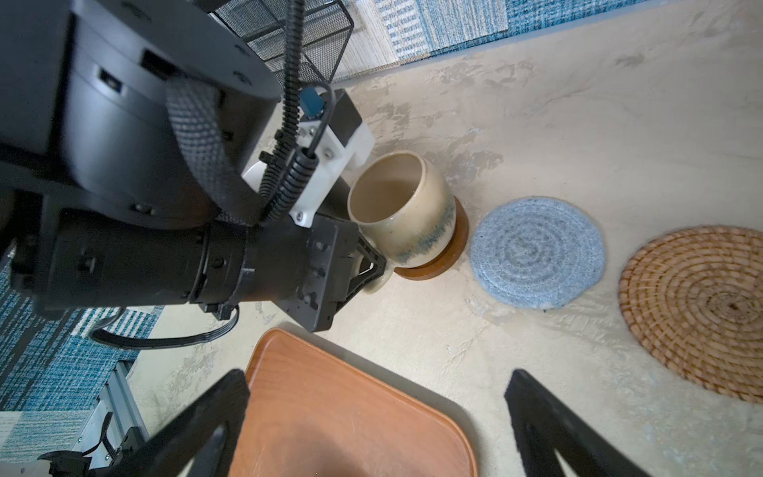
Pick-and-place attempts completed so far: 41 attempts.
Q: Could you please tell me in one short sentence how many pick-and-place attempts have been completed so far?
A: So far, 41 attempts have been completed.
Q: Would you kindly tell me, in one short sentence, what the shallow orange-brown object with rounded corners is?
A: It appears to be a tray.
Q: Is the gap between the fingertips and the light blue woven coaster at (537, 251) smaller than 100 mm? Return JSON.
A: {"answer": false}
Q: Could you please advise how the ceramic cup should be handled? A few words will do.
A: Gently, keeping it upright.
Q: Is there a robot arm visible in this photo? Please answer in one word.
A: Yes
Q: Which one is closer to the fingertips here, the dark brown wooden coaster at (456, 247) or the rounded beige cup at (406, 207)? Return JSON.
A: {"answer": "rounded beige cup"}
